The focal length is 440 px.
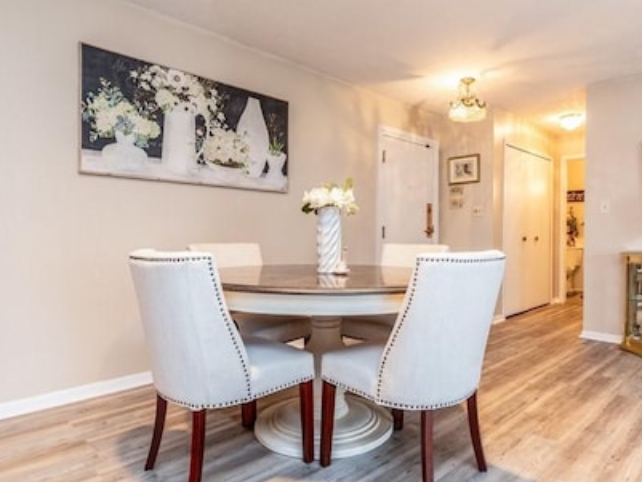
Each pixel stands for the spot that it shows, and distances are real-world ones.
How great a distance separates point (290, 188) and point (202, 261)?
2163 millimetres

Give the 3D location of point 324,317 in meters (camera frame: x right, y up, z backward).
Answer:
(0.03, -0.35, -2.04)

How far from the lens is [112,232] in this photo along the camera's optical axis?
8.87 ft

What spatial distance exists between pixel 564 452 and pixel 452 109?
2.33 metres

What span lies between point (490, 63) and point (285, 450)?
303 centimetres

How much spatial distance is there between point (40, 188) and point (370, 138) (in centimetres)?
266

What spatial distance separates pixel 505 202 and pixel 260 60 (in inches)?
114

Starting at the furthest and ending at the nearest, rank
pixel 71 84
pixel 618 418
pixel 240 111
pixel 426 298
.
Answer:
pixel 240 111
pixel 71 84
pixel 618 418
pixel 426 298

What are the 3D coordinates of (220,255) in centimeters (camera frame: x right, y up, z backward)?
(-56, -8, -258)

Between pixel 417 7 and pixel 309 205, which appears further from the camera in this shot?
pixel 417 7

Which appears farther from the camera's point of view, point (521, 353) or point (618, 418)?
point (521, 353)

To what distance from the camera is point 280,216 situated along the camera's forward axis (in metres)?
3.51

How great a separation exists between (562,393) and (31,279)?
2985 mm

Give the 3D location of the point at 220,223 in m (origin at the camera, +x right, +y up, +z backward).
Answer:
(-0.68, 0.13, -3.17)

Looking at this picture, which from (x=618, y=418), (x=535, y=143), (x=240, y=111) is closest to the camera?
(x=618, y=418)

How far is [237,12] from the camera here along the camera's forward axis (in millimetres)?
2758

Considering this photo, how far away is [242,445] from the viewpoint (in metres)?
1.99

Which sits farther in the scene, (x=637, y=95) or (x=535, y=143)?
(x=535, y=143)

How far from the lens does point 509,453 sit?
70.9 inches

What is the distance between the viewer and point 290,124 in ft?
11.6

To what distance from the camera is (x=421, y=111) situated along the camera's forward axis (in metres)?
4.68

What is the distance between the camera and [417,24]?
2.77 meters

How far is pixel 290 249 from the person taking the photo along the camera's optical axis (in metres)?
3.59
